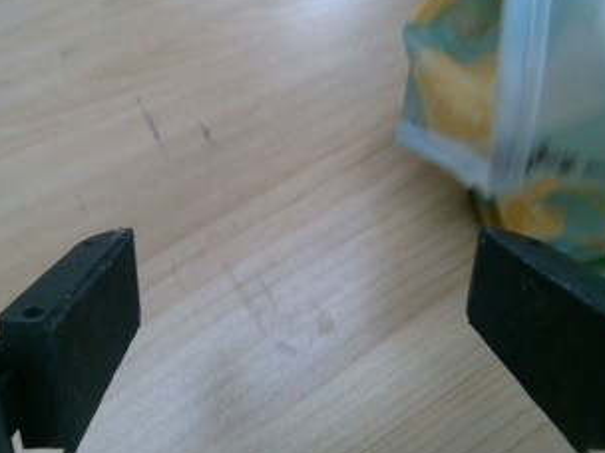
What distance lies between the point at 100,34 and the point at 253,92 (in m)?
0.10

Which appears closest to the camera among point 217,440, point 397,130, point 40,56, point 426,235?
point 217,440

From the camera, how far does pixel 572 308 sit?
0.08m

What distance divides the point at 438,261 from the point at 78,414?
0.14m

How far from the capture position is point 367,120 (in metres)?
0.20

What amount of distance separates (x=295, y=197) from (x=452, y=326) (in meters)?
0.08

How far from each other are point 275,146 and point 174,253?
6.5 cm

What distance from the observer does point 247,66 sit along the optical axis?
21.5 cm

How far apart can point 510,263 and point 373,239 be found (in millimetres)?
85

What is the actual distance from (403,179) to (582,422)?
12.2 cm

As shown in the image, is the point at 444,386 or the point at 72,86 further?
the point at 72,86

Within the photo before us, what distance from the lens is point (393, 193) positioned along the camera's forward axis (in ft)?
0.60

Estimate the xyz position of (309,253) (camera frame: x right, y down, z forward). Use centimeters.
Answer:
(0.2, 1.0, 17.0)

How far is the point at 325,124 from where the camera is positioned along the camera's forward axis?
19.8 cm

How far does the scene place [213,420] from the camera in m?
0.14

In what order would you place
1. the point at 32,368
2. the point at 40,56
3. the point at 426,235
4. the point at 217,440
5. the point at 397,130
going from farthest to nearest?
1. the point at 40,56
2. the point at 397,130
3. the point at 426,235
4. the point at 217,440
5. the point at 32,368

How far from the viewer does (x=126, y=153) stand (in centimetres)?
19.1

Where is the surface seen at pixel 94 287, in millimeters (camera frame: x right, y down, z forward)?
(-37, 11, 73)

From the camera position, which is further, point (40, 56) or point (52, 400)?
point (40, 56)

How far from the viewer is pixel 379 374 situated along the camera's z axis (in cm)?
15.0

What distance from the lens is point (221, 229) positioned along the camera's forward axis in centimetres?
17.5

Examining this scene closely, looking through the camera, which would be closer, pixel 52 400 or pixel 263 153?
pixel 52 400

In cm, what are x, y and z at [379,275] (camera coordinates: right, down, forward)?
(2.8, 1.8, 16.6)
